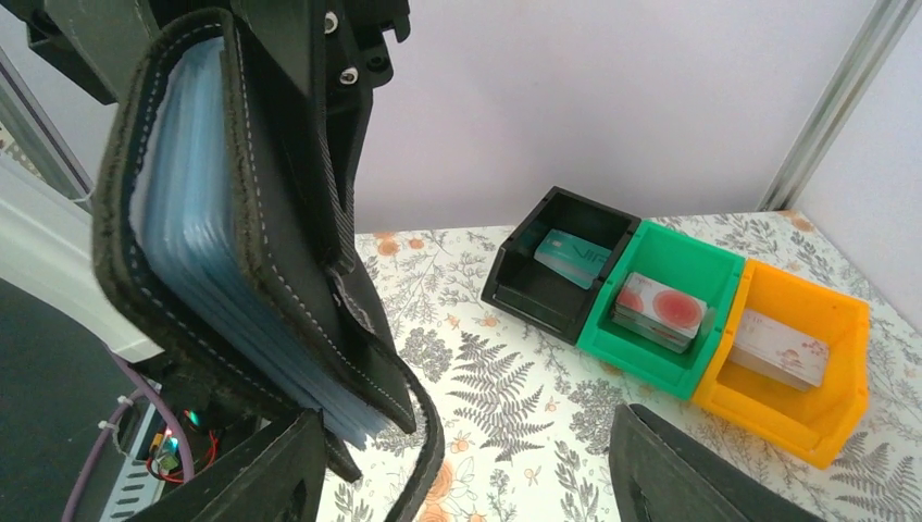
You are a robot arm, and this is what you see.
the black bin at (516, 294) lateral offset from jaws	Right 4.9 cm
tool tip to the black bin along axis	39.6 cm
